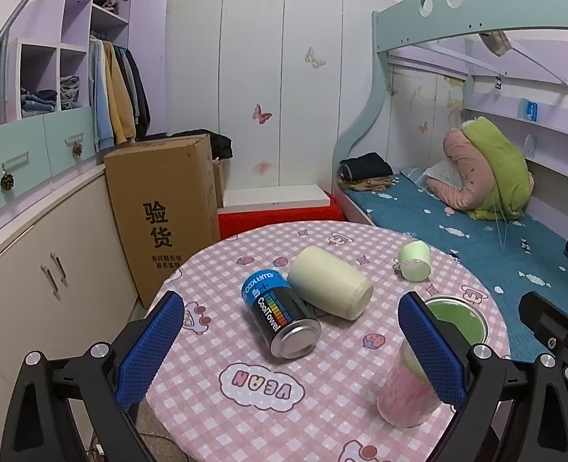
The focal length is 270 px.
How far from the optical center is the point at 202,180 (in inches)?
41.56

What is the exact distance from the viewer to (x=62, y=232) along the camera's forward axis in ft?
2.218

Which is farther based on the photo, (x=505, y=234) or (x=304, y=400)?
(x=505, y=234)

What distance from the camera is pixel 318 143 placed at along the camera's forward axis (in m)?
1.750

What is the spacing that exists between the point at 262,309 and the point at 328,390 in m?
0.122

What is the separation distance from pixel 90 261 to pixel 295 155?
1.388 meters

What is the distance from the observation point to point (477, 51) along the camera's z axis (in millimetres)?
1362

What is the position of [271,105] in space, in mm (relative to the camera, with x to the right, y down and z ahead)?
(-82, -793, 1594)

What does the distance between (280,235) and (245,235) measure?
0.253 feet

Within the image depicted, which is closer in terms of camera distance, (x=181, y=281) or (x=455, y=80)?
(x=181, y=281)

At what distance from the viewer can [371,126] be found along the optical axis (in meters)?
1.720

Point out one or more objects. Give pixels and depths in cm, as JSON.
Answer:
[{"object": "small pale green cup", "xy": [413, 261], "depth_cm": 40.7}, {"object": "cardboard box", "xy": [163, 211], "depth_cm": 106.9}, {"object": "bunk bed", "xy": [468, 220], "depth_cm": 124.4}, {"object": "larger cream cup", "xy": [329, 283], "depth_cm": 34.4}, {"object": "round table", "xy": [322, 424], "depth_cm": 22.3}]

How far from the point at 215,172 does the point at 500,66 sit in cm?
210.7

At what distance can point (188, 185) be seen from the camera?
1.033 metres

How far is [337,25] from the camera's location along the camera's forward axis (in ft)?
4.506

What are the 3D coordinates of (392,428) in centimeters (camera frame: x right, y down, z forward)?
(10.9, 20.5, 20.7)

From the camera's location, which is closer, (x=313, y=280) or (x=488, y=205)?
(x=313, y=280)

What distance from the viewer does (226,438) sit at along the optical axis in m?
0.207
